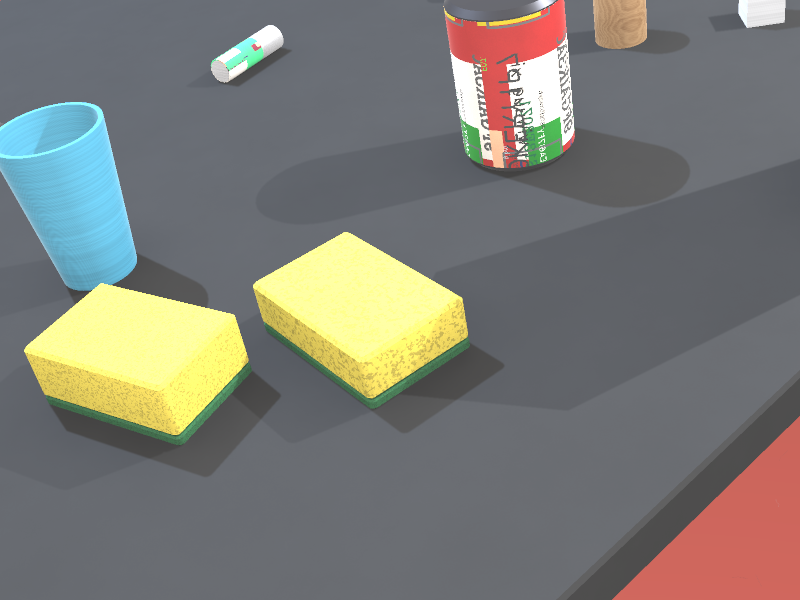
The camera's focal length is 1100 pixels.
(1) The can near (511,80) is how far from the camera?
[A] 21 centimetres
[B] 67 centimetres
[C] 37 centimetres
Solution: [B]
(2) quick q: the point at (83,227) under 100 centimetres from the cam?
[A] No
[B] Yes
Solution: [B]
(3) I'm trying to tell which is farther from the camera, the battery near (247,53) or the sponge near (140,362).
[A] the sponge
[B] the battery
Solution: [B]
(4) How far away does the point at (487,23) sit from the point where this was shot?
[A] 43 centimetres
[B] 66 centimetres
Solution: [B]
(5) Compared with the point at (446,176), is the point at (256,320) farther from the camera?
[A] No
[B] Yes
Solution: [A]
